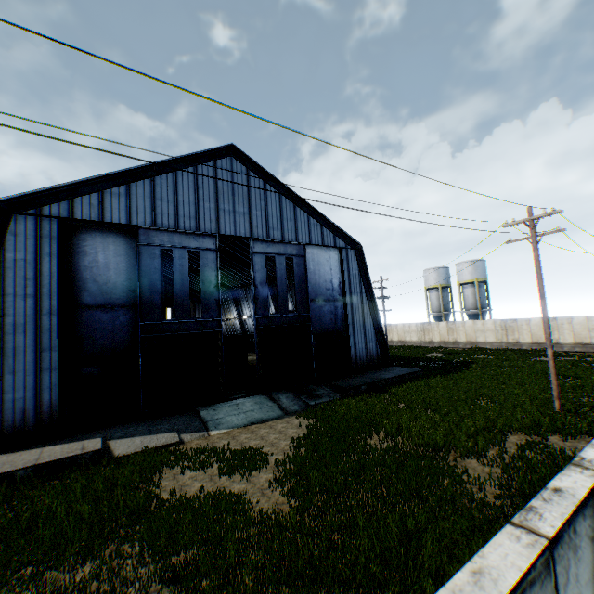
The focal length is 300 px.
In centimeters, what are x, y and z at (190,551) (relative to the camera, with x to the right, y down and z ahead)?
(-251, 602, 702)

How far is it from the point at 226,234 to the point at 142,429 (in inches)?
480

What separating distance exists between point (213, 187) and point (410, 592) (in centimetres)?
2044

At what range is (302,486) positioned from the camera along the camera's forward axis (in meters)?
8.88

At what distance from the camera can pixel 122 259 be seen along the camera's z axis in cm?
1669

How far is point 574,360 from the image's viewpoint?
87.1 ft

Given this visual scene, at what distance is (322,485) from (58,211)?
56.7ft

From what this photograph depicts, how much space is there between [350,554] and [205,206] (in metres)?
18.5

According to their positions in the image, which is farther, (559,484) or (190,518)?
(190,518)

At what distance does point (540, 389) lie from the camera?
56.3 ft

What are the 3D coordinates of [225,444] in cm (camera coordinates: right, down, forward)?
(-319, 660, 1333)

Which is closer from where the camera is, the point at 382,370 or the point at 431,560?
the point at 431,560

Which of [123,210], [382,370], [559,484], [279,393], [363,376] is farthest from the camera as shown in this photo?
[382,370]

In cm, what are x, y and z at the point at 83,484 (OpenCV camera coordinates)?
(-696, 614, 970)

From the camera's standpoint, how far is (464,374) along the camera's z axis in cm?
2247

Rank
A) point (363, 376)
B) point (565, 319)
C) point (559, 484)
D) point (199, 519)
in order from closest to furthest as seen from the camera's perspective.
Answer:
point (559, 484)
point (199, 519)
point (363, 376)
point (565, 319)

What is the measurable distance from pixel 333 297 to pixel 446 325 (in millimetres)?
26110

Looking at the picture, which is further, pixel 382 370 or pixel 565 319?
pixel 565 319

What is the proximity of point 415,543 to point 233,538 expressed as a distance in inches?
160

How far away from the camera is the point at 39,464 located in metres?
11.0

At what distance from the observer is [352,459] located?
35.4 ft

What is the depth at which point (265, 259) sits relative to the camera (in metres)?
21.0

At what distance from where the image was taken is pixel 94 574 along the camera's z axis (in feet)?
20.9
